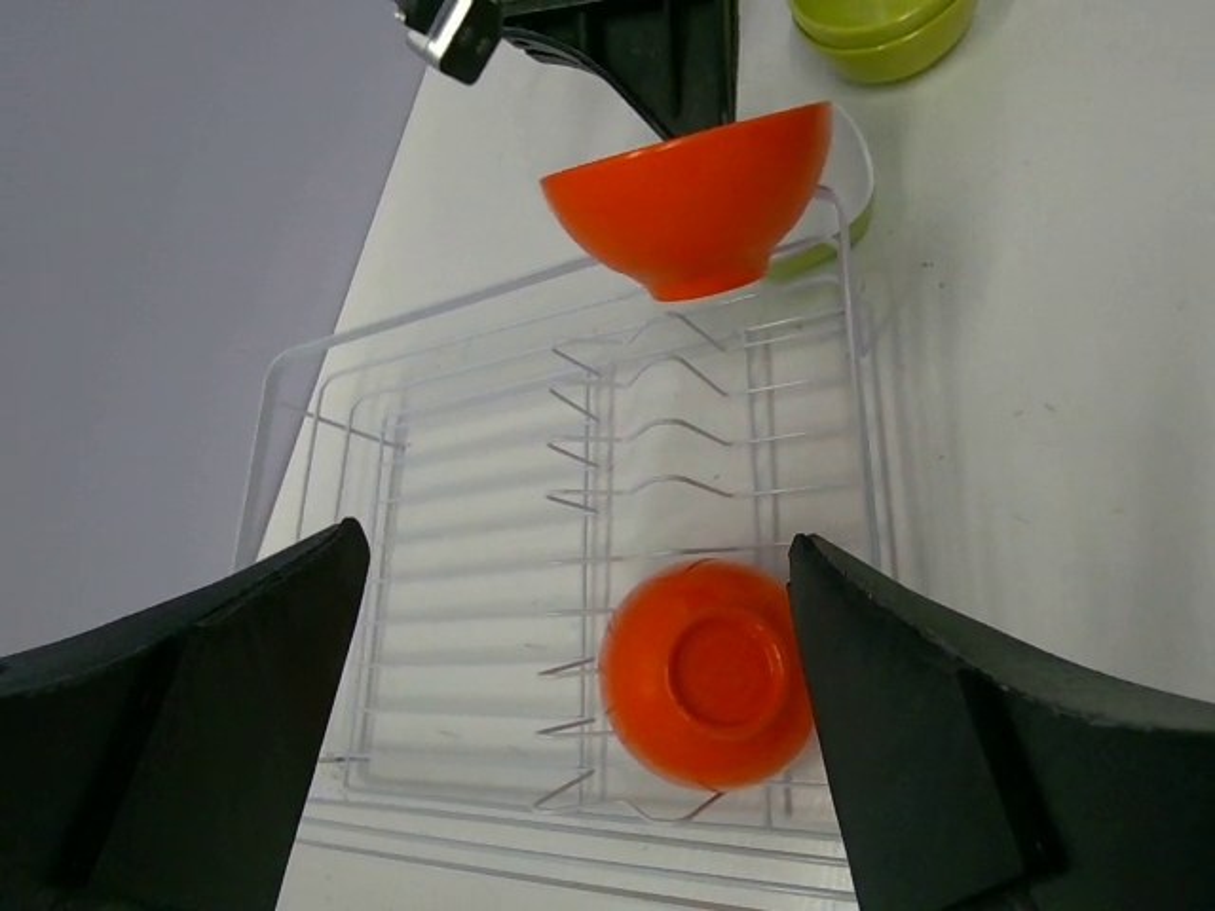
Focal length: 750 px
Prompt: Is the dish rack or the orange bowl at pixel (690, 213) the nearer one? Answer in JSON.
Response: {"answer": "orange bowl"}

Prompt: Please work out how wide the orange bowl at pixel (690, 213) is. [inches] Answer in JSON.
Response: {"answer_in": 3}

